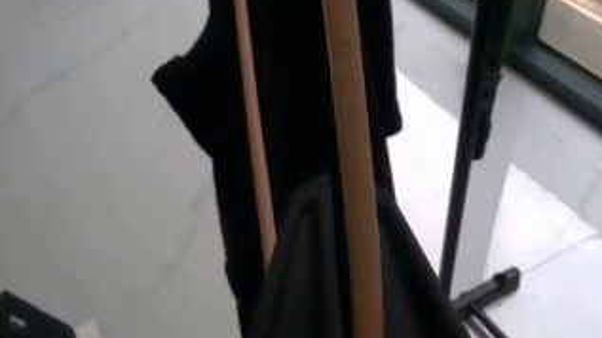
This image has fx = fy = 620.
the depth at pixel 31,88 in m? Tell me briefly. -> Somewhere near 1.77 m.
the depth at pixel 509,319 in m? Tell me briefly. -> Somewhere near 1.18 m.
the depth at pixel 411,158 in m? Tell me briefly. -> Somewhere near 1.50 m.
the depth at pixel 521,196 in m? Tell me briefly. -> Somewhere near 1.39 m.
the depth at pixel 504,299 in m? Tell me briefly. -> Somewhere near 1.22 m.
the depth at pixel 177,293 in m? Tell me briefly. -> Somewhere near 1.26 m.
